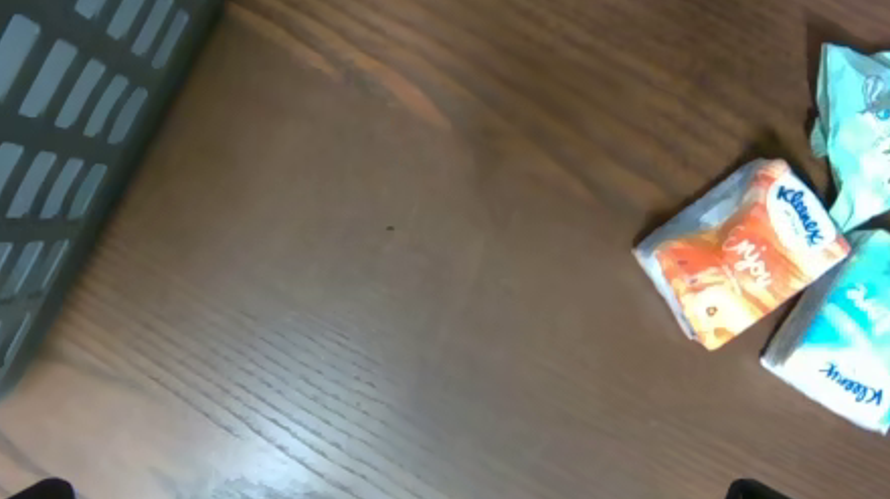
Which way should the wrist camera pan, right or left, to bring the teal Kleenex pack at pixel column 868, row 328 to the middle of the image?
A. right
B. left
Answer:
A. right
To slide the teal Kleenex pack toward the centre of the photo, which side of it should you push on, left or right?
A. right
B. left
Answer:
A. right
